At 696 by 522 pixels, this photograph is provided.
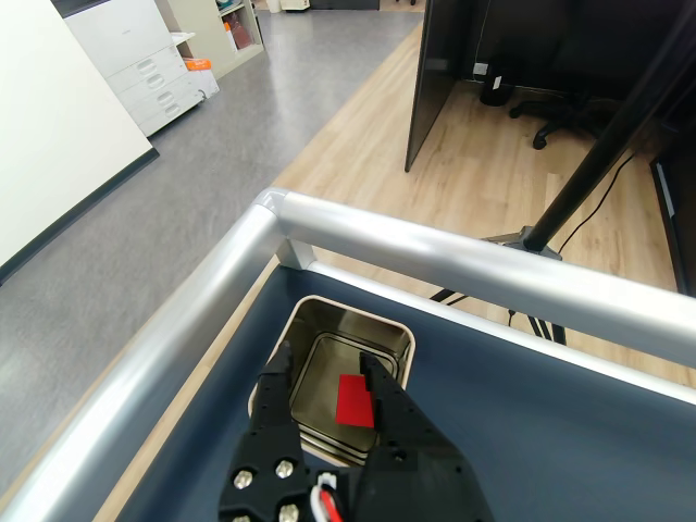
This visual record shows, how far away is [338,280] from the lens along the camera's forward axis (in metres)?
0.257

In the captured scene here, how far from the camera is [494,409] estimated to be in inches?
7.88

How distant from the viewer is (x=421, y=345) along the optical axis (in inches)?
8.82

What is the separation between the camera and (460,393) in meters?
0.207

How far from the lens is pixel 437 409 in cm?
20.3

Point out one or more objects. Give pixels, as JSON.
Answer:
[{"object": "white drawer cabinet", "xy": [140, 65]}, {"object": "wood-look floor", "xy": [359, 131]}]

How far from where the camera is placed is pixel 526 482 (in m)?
0.181

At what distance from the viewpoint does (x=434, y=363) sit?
21.7 centimetres

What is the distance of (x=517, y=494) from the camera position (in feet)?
0.586

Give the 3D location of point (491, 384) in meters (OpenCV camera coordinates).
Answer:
(0.117, 0.096, 0.207)
